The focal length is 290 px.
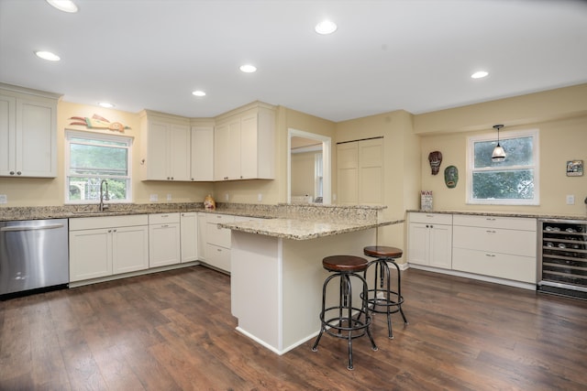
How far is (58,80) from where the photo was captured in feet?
10.8

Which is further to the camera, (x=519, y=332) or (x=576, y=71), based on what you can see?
(x=576, y=71)

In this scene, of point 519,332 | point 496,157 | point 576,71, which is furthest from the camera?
point 496,157

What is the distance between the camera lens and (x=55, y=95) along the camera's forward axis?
3.71 m

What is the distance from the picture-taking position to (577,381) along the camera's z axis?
1.83 metres

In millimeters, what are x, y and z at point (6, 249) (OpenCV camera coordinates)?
(-3095, 584, 3178)

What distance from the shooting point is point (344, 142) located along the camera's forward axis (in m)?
5.18

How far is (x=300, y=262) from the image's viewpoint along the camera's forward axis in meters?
2.30

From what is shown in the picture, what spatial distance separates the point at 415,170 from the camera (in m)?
4.77

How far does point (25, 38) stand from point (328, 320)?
3.38 metres

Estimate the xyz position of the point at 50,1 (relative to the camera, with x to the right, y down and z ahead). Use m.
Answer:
(-1.59, -1.28, 1.93)

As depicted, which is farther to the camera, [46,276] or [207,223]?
[207,223]

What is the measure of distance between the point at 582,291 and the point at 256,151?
13.8ft

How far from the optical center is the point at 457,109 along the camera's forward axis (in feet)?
14.0

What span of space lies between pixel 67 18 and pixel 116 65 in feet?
2.56

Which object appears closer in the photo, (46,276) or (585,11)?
(585,11)

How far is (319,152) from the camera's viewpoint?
24.8 feet

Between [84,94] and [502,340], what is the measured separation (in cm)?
518

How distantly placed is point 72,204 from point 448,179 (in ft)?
18.3

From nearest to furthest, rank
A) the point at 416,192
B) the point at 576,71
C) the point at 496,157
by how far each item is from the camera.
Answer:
the point at 576,71
the point at 496,157
the point at 416,192

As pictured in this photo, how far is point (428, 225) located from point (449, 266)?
0.63 m

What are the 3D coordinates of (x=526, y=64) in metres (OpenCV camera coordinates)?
(2.27, -1.28, 2.87)

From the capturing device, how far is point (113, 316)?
2762 mm
